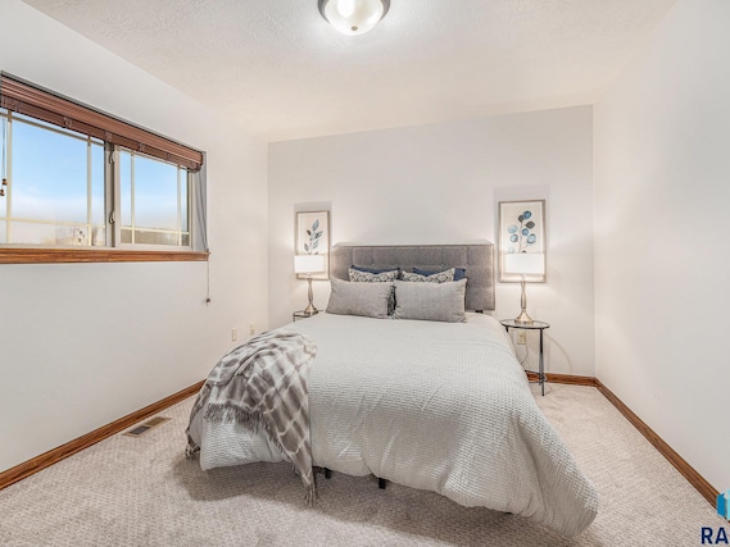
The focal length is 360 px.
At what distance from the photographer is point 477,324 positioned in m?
2.82

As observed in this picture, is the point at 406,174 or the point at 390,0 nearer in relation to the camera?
the point at 390,0

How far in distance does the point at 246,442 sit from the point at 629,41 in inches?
129

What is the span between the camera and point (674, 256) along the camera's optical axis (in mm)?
2095

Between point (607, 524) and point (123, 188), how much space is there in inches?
135

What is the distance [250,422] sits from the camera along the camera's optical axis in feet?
5.78

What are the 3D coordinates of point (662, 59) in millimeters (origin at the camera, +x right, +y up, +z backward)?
(1709, 1234, -2179)

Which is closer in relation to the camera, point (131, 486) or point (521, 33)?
point (131, 486)

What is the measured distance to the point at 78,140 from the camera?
228 cm

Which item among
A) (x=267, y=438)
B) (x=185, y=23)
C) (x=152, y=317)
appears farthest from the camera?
(x=152, y=317)

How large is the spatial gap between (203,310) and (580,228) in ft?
11.3

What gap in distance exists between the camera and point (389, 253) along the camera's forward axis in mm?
3688

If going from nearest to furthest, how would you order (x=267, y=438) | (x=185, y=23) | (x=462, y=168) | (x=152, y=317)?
(x=267, y=438) → (x=185, y=23) → (x=152, y=317) → (x=462, y=168)

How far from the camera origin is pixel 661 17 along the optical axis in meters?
2.15

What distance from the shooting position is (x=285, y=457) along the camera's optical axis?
1.71m

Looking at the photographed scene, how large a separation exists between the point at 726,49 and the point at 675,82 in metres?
0.41

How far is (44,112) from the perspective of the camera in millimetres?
1989

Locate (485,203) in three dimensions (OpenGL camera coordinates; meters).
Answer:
(1.14, 0.67, -3.53)

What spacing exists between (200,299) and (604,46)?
3511mm

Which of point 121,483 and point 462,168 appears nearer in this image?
point 121,483

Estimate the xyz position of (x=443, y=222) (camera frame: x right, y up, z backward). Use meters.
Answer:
(0.77, 0.51, -3.64)

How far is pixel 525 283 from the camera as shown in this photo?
3.40m

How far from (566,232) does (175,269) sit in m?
3.41
